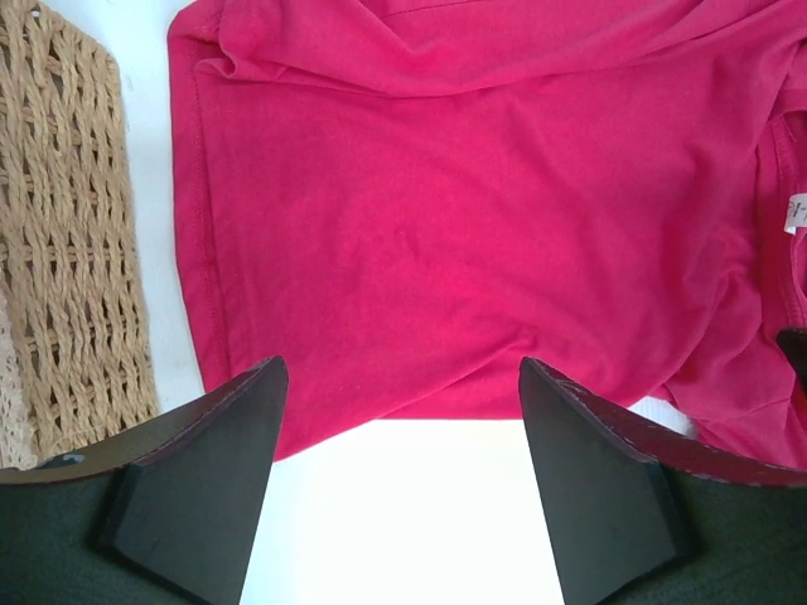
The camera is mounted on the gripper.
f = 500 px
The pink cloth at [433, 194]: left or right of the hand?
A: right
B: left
A
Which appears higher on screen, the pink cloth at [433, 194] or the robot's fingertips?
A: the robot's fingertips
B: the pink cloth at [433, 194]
B
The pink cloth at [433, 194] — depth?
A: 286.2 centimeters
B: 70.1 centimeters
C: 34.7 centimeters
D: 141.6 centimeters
C
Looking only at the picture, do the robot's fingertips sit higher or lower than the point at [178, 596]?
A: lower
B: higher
B
